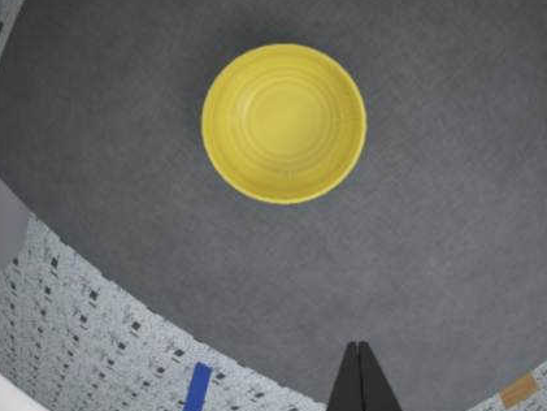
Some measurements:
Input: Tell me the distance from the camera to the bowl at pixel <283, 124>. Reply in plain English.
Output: The range from the camera to the bowl at pixel <283, 124> is 258 mm.
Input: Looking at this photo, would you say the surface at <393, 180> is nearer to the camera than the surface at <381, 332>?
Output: Yes
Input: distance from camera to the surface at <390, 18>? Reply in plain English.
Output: The range from the camera to the surface at <390, 18> is 212 mm.
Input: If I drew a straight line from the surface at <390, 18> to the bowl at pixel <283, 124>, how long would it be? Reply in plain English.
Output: The bowl at pixel <283, 124> lies at a distance from the surface at <390, 18> of about 129 mm.
